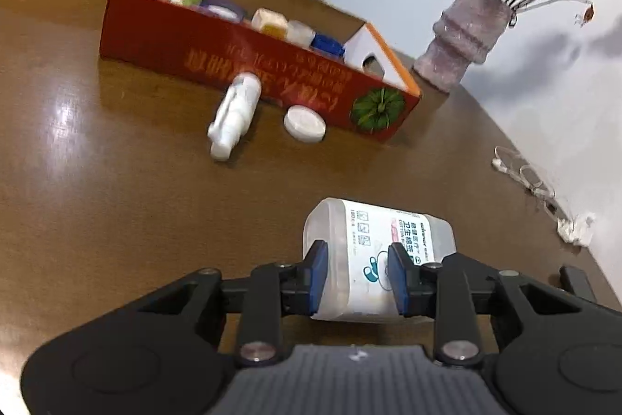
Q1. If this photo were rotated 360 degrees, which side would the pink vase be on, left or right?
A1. right

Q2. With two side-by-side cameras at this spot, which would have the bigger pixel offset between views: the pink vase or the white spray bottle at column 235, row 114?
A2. the white spray bottle

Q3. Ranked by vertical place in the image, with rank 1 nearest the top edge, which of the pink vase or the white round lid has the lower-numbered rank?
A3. the pink vase

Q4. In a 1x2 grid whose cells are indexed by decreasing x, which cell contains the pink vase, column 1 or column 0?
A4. column 0

